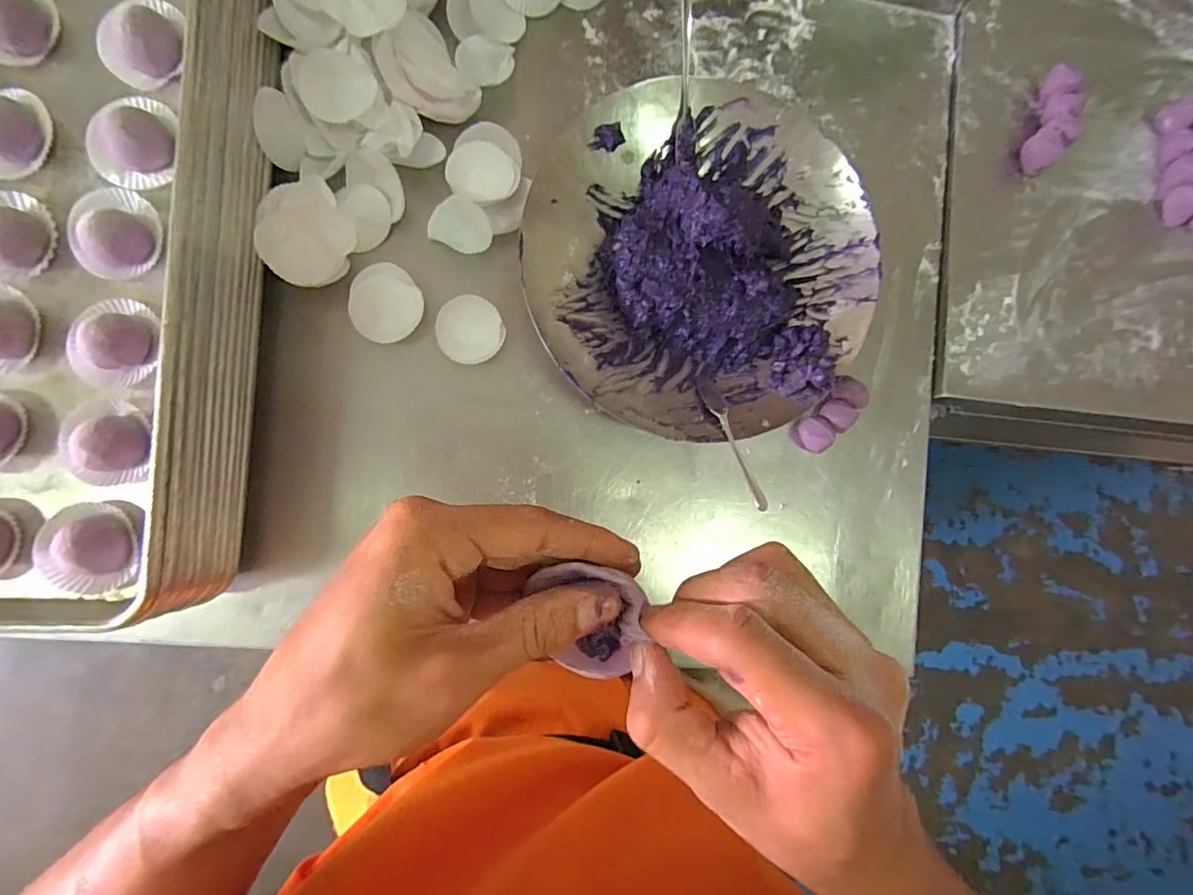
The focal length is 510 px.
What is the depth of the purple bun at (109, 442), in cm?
34.3
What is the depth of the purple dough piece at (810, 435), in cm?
49.8
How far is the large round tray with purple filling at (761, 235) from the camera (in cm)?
46.9
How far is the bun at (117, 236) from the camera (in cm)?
34.7
